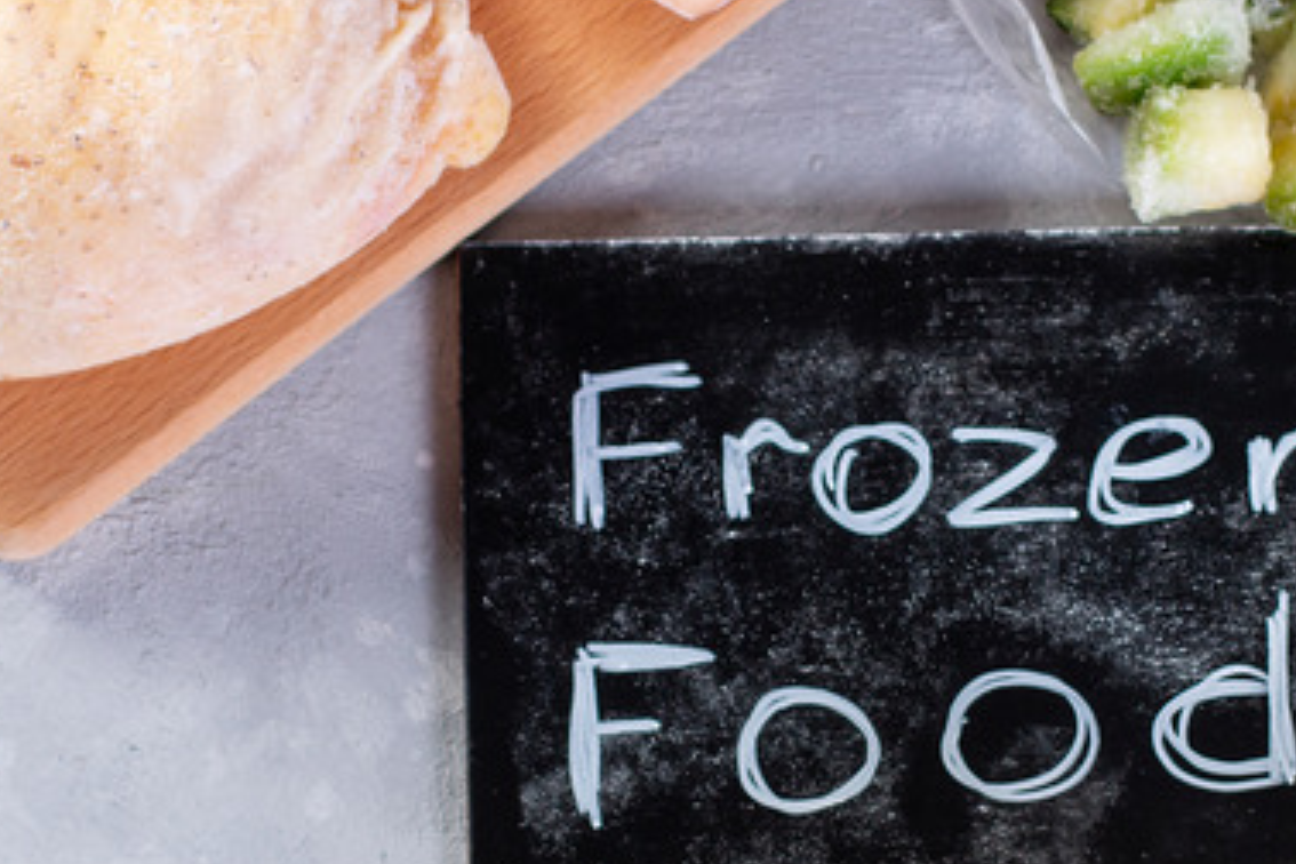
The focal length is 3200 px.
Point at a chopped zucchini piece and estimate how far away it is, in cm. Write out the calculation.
Pixel: (1170, 46)
Edge pixels: (1078, 84), (1242, 18)
Apparent size = sqrt((1242 - 1078)^2 + (84 - 18)^2) = 177 px
True size ≈ 3.5 cm
Depth = focal length * true size / apparent size = 3200 * 3.5 / 177 = 63.3 cm
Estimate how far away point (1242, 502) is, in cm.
66.6
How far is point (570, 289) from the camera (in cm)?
66.4
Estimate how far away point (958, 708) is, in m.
0.664
